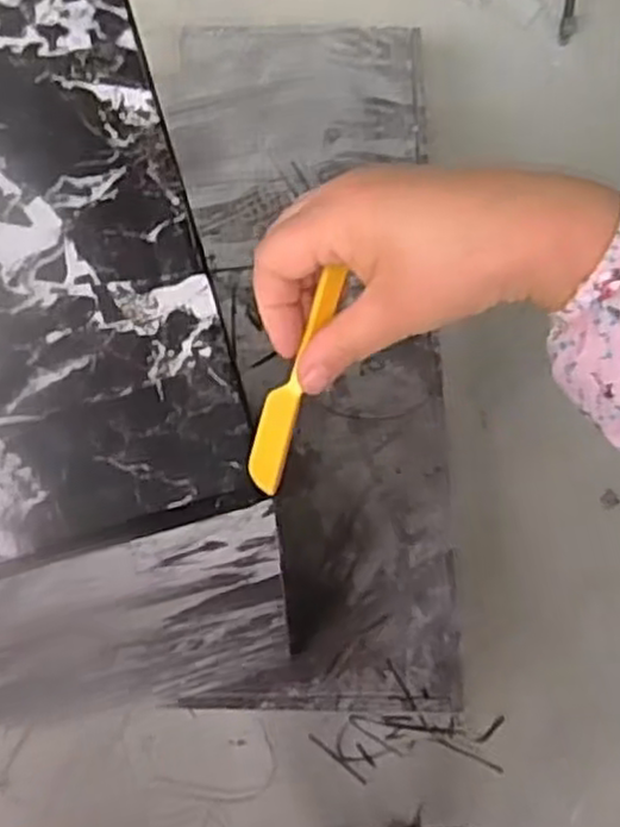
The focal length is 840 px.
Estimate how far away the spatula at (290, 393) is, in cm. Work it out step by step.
Endpoints: (334, 266), (258, 490)
Real span ~ 10.6 cm
Apparent span = sqrt((334 - 258)**2 + (490 - 266)**2) = 237 px
Depth = focal length * real span / apparent span = 840 * 10.6 / 237 = 37.6 cm
